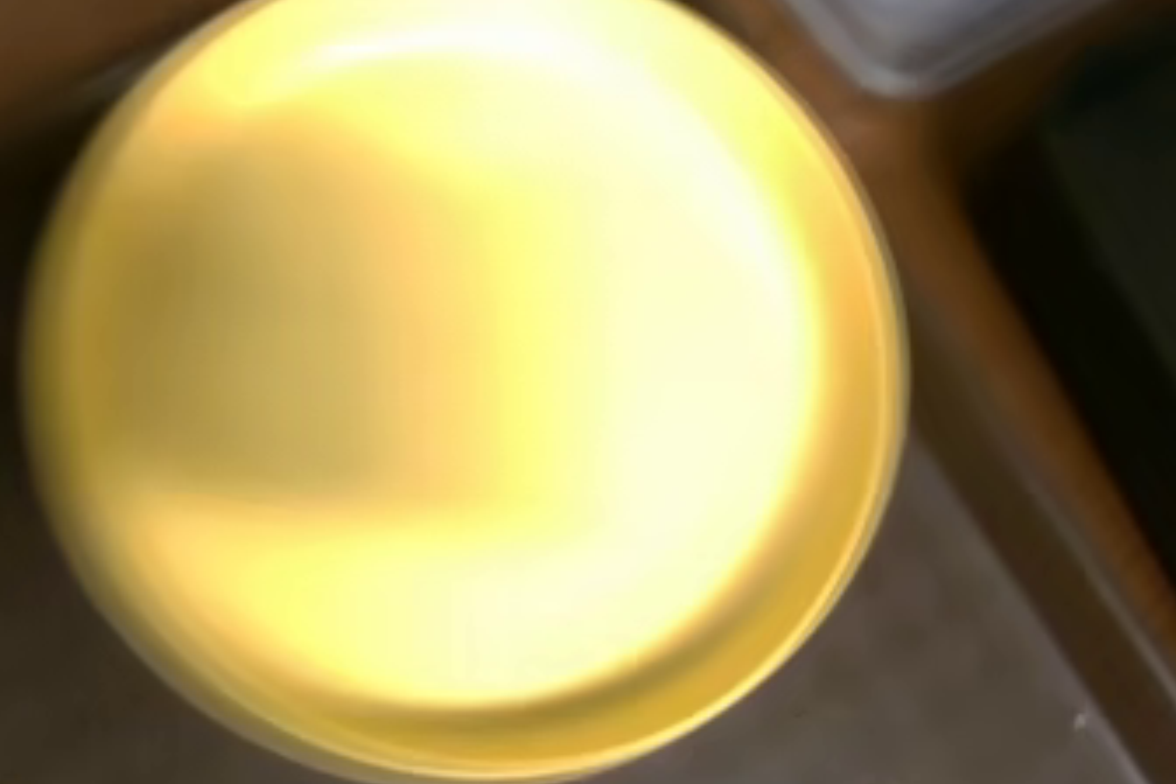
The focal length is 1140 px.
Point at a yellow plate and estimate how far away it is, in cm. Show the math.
Position in the image: (463, 316)
Opposite edges: (26, 369), (904, 369)
Span in pixels = 904 - 26 = 878 px
True span ≈ 19.2 cm
Distance from the camera = focal length × true span / span in pixels = 1140 × 19.2 / 878 = 24.9 cm
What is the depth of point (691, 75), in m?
0.27
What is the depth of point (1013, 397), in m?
0.27
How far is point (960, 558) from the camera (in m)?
0.27
